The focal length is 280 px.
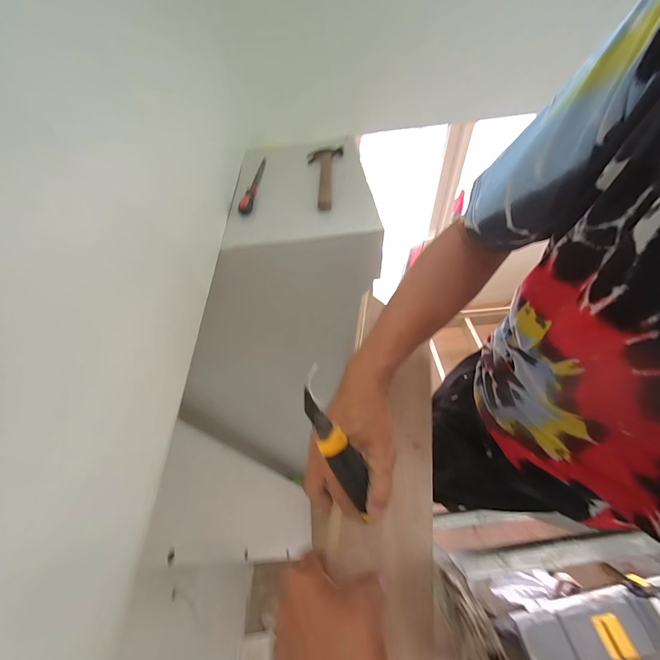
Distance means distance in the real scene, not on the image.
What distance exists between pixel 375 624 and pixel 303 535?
67.82 inches

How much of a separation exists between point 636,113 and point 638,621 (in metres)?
1.72

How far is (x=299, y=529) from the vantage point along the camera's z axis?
5.329ft

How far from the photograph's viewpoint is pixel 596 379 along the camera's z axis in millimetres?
234

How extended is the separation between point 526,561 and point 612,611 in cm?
127.3

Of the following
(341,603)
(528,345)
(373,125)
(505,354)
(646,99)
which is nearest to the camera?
(646,99)

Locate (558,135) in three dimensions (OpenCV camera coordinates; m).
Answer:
(0.170, -0.145, 0.213)

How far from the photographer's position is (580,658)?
97.5 centimetres

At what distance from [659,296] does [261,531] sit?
177.5 cm

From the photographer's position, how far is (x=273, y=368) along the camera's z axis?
1082 millimetres

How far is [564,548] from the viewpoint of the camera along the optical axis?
14.94 inches

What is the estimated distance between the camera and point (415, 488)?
14.14 inches

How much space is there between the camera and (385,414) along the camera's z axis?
281 millimetres

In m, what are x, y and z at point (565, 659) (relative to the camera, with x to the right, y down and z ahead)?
(0.813, 1.136, 0.982)

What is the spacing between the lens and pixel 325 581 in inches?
9.22

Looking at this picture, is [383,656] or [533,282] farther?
[533,282]

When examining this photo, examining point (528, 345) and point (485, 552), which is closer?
point (528, 345)

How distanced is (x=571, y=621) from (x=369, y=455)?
1.52 m

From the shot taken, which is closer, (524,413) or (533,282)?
(533,282)

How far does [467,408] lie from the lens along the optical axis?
486mm

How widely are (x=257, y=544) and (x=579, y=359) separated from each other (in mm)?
1718

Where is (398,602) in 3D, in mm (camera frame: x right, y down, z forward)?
(69, 274, 287)

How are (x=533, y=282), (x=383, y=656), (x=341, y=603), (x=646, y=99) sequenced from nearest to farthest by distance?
(x=646, y=99) < (x=383, y=656) < (x=341, y=603) < (x=533, y=282)
